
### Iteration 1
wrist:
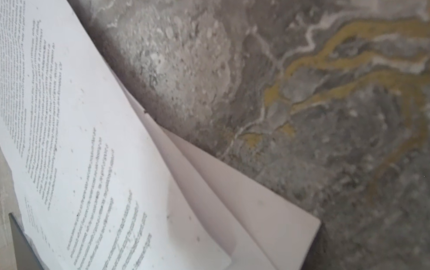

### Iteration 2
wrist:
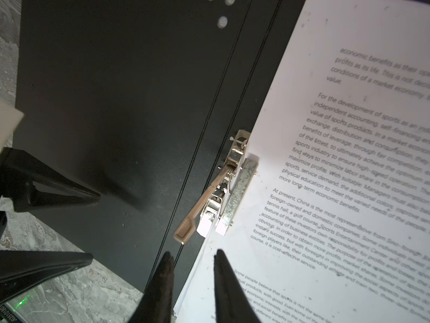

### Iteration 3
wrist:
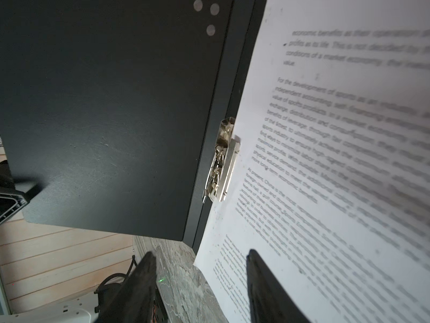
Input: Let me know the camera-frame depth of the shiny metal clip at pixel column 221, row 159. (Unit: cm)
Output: around 19.4 cm
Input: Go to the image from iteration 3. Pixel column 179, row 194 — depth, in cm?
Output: around 23.6 cm
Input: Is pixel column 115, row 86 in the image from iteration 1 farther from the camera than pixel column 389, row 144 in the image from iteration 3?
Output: yes
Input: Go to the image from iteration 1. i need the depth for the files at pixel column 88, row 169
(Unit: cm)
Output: around 16.5 cm
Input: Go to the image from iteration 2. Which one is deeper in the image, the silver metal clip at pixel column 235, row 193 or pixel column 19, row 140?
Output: pixel column 19, row 140
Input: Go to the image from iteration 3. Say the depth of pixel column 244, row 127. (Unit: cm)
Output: around 17.0 cm
